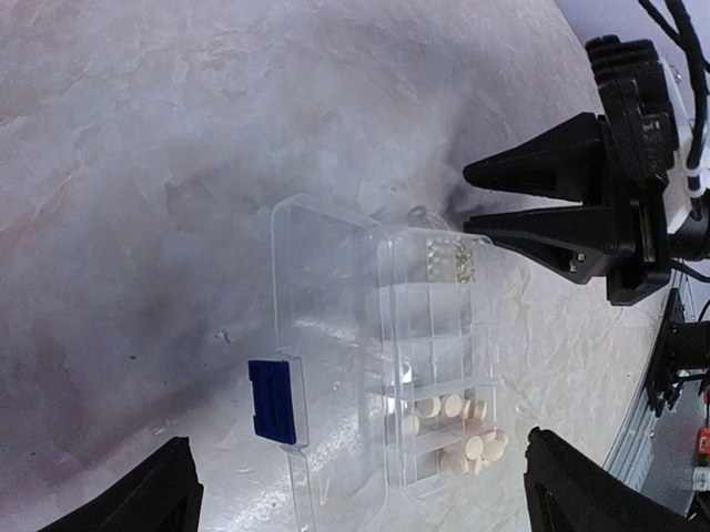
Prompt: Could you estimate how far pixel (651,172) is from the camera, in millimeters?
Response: That's 114 mm.

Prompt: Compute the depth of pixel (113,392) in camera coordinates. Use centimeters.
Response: 12 cm, roughly.

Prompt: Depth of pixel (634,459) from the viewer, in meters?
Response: That's 0.32 m.

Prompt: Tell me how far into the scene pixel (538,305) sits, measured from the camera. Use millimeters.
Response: Around 247 mm.

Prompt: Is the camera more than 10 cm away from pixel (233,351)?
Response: Yes.

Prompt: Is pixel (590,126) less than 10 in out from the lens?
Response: Yes.

